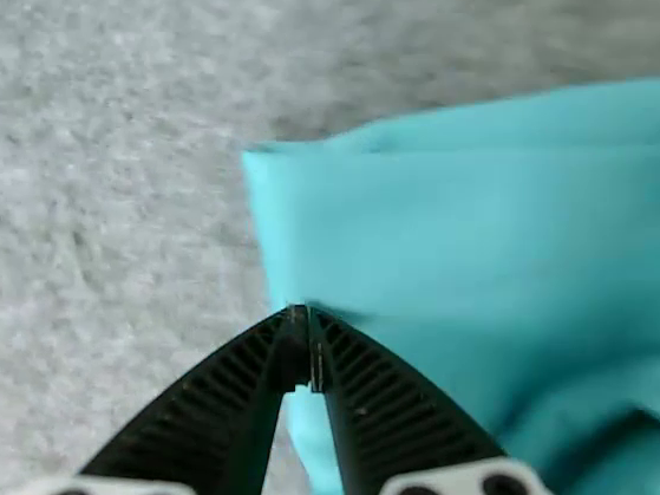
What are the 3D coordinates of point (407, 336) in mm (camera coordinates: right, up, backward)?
(19, -22, -134)

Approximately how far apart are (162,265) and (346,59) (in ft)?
0.239

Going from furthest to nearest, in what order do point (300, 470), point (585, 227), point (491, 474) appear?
point (300, 470)
point (585, 227)
point (491, 474)

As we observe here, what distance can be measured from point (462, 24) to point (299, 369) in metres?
0.089

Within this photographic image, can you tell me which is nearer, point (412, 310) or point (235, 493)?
point (235, 493)

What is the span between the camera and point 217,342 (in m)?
0.154

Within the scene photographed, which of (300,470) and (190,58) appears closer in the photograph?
(190,58)

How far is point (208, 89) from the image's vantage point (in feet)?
0.432

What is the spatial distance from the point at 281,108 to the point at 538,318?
0.269 ft

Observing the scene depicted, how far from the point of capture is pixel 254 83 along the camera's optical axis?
131 mm

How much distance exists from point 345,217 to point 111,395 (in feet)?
0.300

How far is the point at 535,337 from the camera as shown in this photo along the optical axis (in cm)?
13.5

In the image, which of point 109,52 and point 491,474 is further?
point 109,52

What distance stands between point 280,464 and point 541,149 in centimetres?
11.8

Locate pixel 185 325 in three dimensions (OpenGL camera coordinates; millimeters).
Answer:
(-41, -22, -153)

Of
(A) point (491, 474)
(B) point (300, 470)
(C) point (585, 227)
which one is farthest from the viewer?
(B) point (300, 470)

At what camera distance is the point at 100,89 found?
130 mm

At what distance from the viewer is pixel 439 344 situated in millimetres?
134

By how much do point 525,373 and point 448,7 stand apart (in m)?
0.093

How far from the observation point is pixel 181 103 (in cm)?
13.3

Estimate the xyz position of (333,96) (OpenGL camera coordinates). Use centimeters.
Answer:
(0.1, 3.7, -13.2)

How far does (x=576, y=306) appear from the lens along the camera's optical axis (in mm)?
131

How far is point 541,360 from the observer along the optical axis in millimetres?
138
